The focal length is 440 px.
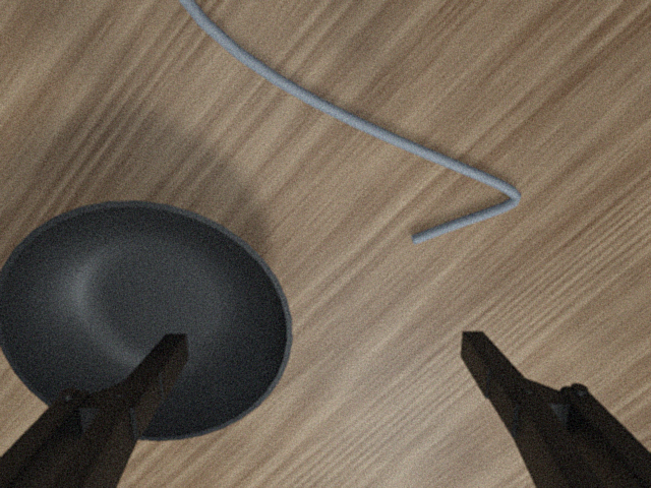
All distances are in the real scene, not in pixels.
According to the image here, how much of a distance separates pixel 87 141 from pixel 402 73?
0.511 ft

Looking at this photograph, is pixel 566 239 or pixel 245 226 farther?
pixel 566 239

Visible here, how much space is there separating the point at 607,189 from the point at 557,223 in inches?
1.25

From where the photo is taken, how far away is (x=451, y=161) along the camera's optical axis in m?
0.227

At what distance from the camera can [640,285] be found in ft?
0.905

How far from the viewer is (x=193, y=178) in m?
0.224

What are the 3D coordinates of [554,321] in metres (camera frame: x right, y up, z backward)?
(0.147, -0.050, -0.282)

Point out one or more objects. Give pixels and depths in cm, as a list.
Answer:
- bowl (136,294): 24.4 cm

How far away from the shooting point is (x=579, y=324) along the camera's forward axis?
0.284m

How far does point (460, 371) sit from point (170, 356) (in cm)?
20.4

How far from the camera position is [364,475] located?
0.324 m

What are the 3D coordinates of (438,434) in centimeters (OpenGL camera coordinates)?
(8.1, -13.6, -31.4)

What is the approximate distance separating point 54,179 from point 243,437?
19.9 centimetres

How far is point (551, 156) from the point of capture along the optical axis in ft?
0.775

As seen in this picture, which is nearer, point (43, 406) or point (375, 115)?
point (375, 115)

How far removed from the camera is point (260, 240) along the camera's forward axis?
241 mm

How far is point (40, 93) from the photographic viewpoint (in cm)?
20.2

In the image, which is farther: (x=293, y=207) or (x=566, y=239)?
(x=566, y=239)
